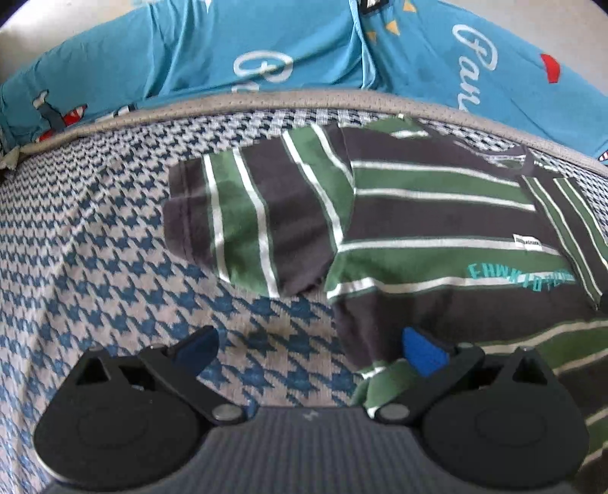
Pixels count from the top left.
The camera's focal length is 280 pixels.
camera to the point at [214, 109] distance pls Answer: About 293 mm from the camera.
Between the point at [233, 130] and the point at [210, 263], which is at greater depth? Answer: It would be the point at [233, 130].
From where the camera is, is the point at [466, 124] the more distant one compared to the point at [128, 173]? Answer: Yes.
